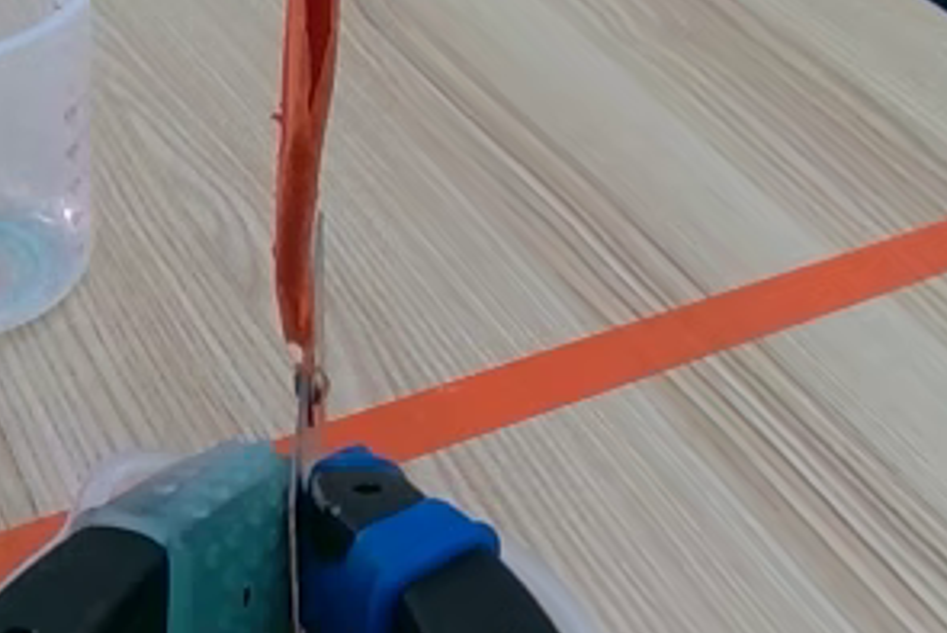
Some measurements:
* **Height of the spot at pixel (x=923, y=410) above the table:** 0 millimetres
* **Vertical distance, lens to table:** 229 millimetres
